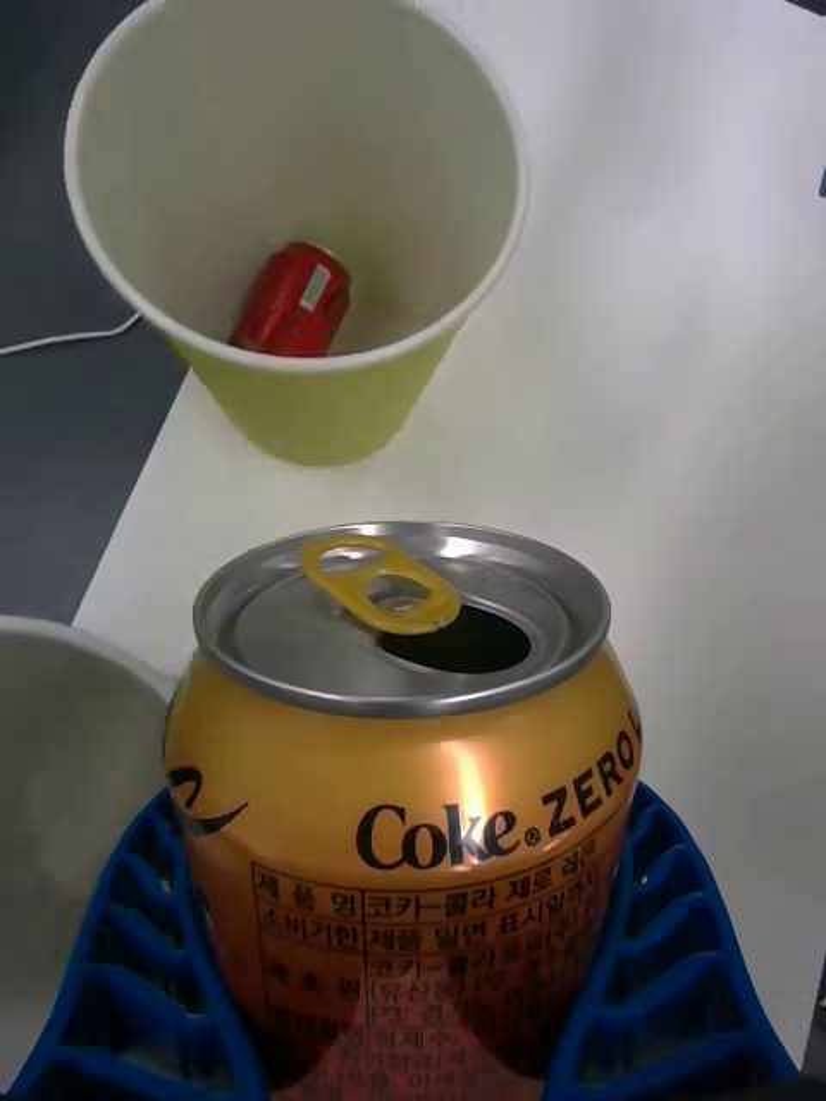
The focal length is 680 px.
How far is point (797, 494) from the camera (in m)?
0.56
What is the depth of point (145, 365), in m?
1.29
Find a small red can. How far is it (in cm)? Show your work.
Pixel: (288, 298)
Edge pixels: (252, 286), (341, 322)
Apparent span = √((341 - 252)² + (322 - 286)²) = 96 px
True span ≈ 7.1 cm
Distance from the camera = focal length × true span / apparent span = 680 × 7.1 / 96 = 50.3 cm
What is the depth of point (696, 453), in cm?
55.7
